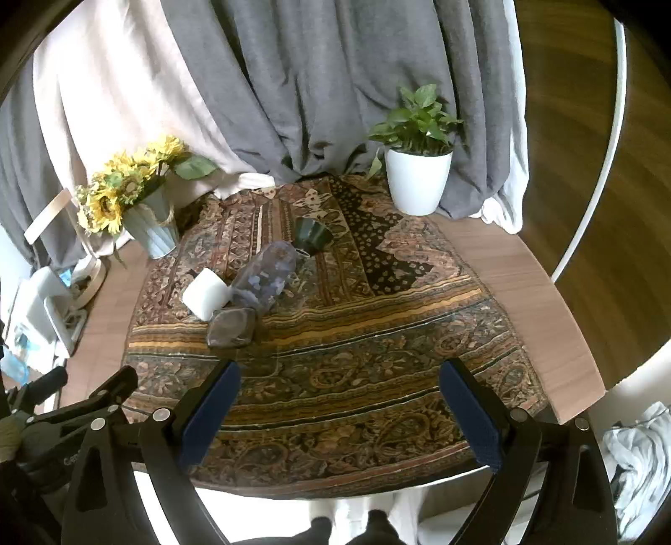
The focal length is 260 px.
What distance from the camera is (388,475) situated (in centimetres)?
22.8

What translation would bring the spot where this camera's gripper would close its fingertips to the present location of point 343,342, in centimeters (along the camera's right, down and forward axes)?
(0.5, 3.8, 22.0)

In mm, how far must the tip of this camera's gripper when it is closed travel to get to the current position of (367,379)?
201

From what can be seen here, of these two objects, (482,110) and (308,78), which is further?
(308,78)

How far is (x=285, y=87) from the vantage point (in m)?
0.406

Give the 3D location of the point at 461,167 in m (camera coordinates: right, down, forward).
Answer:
(0.250, -0.245, 0.446)

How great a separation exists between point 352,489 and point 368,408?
0.103m

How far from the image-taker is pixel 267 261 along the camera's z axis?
383 mm

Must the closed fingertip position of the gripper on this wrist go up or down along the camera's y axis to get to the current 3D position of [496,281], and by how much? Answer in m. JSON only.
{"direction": "up", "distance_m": 0.047}

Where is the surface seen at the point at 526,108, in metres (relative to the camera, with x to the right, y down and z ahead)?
(0.372, -0.356, 0.314)

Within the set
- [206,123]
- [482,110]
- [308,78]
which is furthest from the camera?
[206,123]

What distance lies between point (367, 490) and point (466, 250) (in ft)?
1.419

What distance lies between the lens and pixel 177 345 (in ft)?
1.176

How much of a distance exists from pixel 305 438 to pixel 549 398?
1.110ft

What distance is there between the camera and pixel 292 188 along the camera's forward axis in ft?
1.997

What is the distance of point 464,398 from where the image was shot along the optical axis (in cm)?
8.3

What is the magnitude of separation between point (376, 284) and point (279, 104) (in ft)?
1.382

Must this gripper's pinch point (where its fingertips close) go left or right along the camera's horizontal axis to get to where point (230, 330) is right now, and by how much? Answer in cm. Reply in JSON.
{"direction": "left", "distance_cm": 12.0}

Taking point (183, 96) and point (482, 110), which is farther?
point (183, 96)

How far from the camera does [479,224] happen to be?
50.9 centimetres

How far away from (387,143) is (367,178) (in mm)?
83

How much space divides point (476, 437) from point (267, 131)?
597 mm

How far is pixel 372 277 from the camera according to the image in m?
0.425

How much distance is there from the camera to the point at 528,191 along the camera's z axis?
410mm

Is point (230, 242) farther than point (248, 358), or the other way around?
point (230, 242)

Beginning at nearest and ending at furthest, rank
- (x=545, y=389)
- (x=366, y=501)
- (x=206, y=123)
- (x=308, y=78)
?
(x=366, y=501) < (x=545, y=389) < (x=308, y=78) < (x=206, y=123)

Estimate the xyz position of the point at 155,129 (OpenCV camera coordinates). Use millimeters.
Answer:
(-422, -365, 396)
